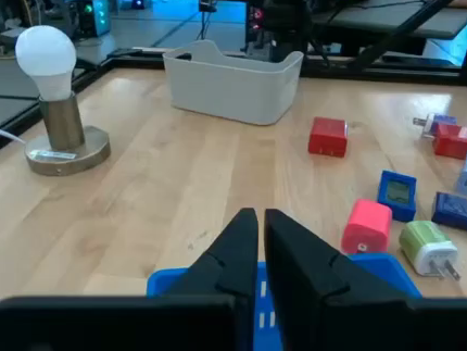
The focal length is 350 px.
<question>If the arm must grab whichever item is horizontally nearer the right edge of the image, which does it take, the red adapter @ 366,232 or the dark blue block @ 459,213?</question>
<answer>the dark blue block</answer>
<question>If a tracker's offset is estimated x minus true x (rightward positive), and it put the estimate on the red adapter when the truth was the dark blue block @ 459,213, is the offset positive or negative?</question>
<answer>negative</answer>
